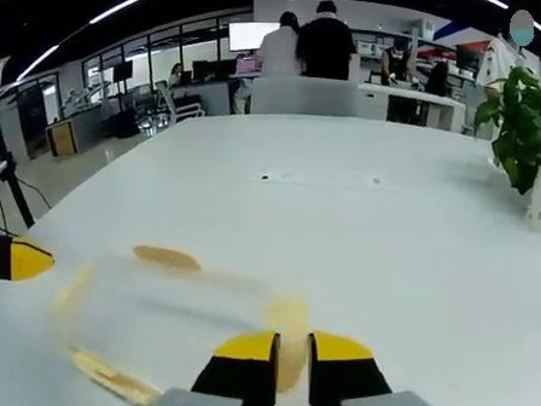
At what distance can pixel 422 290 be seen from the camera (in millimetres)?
226

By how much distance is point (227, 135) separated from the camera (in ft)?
2.481

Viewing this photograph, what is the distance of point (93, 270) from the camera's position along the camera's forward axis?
27.3 centimetres

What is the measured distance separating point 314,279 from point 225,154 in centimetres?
43.5

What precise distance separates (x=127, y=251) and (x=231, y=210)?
167mm

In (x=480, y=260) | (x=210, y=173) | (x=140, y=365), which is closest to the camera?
(x=140, y=365)

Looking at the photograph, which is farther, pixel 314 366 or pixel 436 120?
pixel 436 120

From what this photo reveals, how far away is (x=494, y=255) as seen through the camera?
0.249 meters

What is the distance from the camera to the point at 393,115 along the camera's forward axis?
9.369 feet

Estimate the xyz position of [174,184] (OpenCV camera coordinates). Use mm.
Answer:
(-190, -37, 478)

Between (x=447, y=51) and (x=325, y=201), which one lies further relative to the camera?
(x=447, y=51)

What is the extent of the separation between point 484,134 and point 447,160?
0.820 m

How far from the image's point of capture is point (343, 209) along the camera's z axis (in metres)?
0.370

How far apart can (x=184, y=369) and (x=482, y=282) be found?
33.5 centimetres

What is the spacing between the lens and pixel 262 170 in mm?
508

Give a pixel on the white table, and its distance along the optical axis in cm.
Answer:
[409,238], 30.2 cm

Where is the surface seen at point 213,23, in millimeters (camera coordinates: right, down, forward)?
(-1105, -3248, 3692)

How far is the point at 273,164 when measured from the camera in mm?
529

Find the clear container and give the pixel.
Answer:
[173,311]
